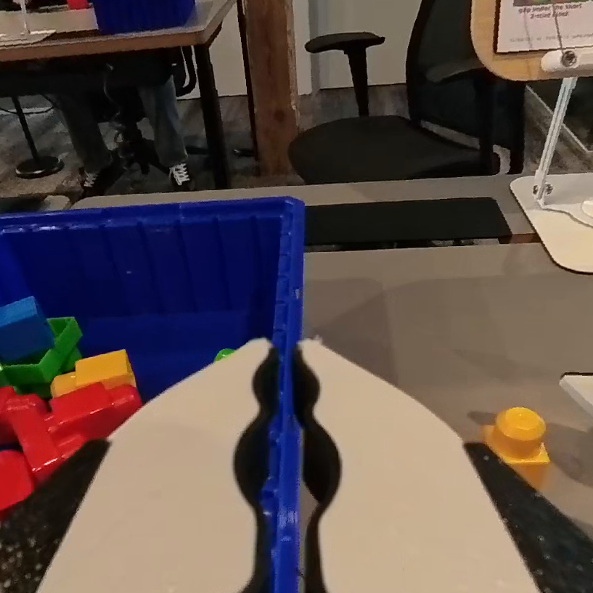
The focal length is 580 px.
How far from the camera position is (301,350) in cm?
12.3

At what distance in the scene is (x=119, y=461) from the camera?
0.09 m

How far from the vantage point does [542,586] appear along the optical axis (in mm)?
68

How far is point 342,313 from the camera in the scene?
0.53 m

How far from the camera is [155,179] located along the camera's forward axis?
9.317 ft

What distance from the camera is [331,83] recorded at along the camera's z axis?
159.03 inches

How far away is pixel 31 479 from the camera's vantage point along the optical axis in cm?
34.2

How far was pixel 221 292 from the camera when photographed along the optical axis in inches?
20.88

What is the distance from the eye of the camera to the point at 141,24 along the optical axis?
5.868 feet
